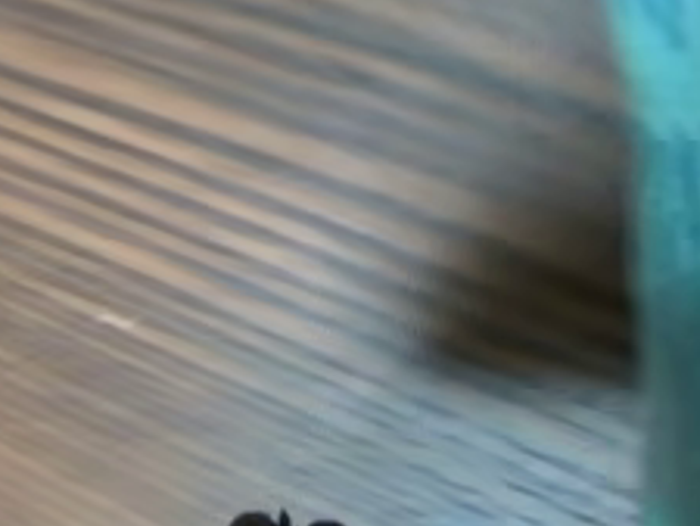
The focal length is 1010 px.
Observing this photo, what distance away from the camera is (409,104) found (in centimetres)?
10.0

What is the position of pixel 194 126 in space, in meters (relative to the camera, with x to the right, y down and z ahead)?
(-0.017, -0.015, 0.110)

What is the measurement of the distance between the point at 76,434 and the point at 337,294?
0.155ft

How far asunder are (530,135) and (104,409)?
0.224 ft

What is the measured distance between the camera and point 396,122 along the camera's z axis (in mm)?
101

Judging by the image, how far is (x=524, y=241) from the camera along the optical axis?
0.333ft

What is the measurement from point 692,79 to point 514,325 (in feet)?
0.12

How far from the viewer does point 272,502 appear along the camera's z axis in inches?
5.03

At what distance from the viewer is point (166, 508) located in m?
0.14

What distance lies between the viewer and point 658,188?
0.296 feet

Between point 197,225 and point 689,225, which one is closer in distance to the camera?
point 689,225

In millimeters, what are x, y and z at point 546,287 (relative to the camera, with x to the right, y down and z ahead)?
(19, 2, 103)

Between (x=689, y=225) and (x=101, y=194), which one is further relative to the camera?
(x=101, y=194)

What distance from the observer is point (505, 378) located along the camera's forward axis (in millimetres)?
108

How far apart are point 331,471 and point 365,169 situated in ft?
0.13

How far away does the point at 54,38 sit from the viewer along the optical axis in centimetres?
11.2

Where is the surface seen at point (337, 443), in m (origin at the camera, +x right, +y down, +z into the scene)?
(-0.002, 0.021, 0.120)

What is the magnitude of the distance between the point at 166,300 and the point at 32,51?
0.109 feet

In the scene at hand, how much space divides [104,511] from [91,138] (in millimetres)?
54

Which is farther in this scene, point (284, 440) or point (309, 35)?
point (284, 440)

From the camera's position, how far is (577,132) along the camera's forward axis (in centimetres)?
9.5
